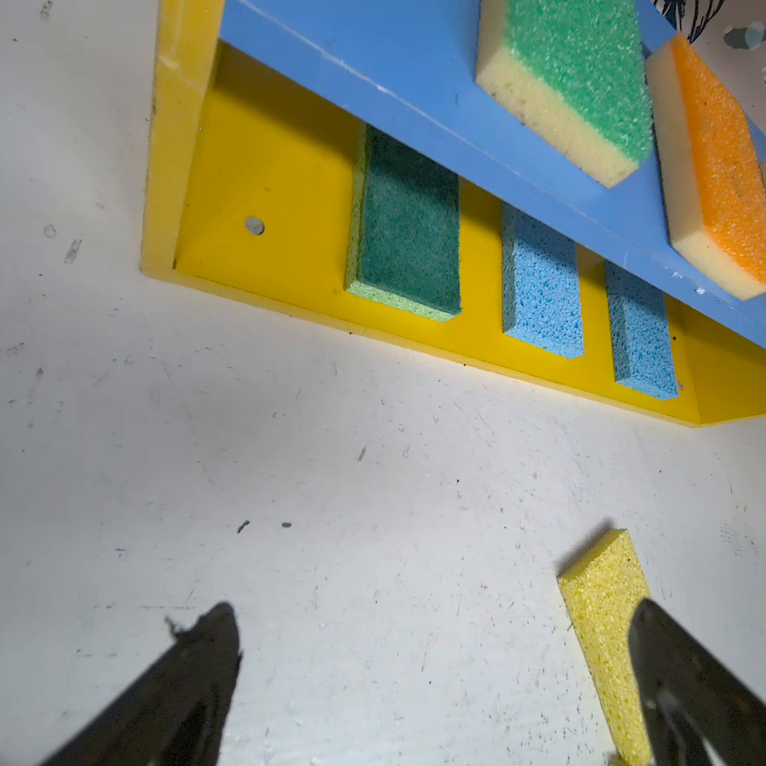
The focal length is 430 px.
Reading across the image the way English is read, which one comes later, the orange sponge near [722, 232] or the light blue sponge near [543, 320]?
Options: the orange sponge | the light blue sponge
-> the orange sponge
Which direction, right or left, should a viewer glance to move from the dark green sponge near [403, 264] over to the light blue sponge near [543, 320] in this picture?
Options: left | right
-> right
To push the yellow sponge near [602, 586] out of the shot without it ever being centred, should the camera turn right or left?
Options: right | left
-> left
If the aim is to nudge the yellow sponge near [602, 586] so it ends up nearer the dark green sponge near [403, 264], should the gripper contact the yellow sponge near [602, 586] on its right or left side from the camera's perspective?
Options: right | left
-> right
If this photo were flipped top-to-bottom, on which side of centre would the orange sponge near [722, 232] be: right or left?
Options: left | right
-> right
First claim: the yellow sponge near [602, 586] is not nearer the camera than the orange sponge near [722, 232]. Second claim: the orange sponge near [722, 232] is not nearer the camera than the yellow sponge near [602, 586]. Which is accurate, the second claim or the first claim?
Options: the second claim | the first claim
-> the first claim
